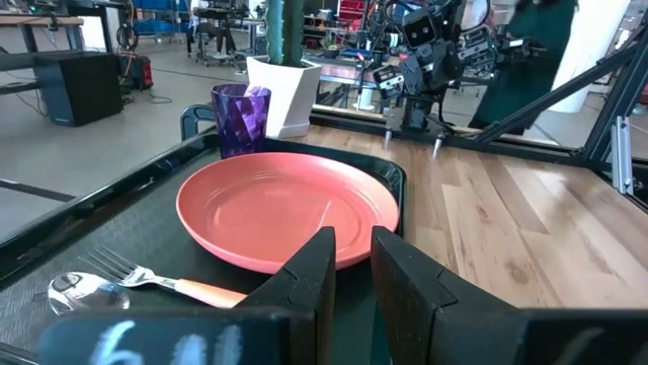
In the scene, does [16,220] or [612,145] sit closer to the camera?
[612,145]

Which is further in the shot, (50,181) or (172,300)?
(50,181)

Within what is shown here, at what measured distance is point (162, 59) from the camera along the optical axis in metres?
5.276

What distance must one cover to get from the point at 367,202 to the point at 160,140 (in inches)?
113.91

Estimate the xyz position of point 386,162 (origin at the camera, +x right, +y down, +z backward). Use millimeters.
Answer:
(97, -37, -532)

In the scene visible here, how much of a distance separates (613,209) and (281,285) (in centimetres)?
64.1

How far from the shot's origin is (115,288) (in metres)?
0.256

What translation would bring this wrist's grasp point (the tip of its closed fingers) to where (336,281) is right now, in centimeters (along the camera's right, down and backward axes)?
(0.0, 7.1, -19.9)

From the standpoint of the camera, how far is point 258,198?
421mm

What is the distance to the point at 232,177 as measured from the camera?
0.435m

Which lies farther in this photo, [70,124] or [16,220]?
[70,124]

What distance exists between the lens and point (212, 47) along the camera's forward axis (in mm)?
5383

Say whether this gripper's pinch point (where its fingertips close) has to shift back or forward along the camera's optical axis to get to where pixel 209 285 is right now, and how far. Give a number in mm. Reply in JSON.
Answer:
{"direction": "forward", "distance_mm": 167}

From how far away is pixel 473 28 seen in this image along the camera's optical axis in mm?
493

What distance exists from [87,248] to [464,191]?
0.499 metres

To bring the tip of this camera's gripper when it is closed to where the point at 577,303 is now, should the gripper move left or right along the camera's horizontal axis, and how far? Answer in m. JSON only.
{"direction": "right", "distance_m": 0.236}

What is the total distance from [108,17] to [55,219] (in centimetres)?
509.4

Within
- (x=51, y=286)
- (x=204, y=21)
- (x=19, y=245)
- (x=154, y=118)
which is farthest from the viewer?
(x=204, y=21)

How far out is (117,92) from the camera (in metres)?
3.358

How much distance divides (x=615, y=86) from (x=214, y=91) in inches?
28.32

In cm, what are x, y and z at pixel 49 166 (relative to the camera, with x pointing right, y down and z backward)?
(-190.5, -12.9, -222.8)

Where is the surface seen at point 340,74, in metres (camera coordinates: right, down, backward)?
(0.075, -0.578, -1.707)

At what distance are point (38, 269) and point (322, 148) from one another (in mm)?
395

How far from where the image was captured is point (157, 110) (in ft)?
11.766

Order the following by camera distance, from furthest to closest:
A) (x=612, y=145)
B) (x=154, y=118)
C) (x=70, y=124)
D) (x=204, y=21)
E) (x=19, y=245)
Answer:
(x=204, y=21) > (x=154, y=118) > (x=70, y=124) > (x=612, y=145) > (x=19, y=245)

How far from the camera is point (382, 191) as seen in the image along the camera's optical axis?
414 millimetres

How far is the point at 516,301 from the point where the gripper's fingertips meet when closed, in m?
0.283
